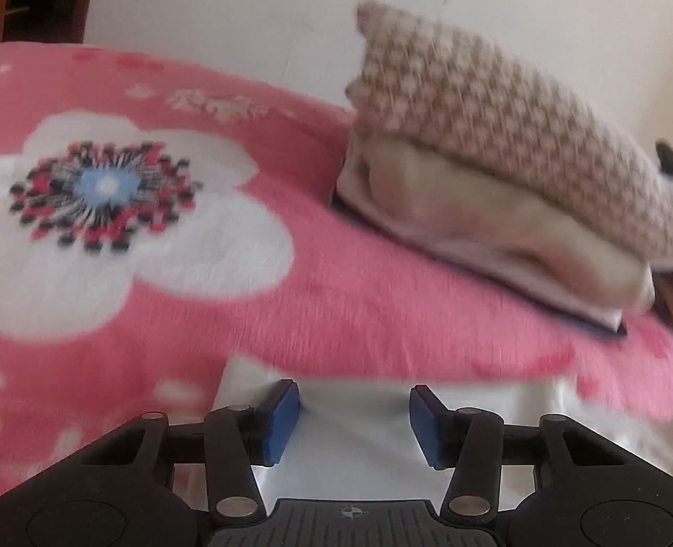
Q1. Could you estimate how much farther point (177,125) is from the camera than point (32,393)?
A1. around 7.2 inches

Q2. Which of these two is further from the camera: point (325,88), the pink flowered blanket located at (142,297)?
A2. point (325,88)

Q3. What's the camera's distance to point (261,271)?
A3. around 7.7 inches

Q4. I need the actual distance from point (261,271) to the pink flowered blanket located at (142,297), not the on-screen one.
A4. around 2.4 inches

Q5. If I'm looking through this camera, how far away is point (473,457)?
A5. around 2.8 inches

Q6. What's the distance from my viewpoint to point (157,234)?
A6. around 7.6 inches

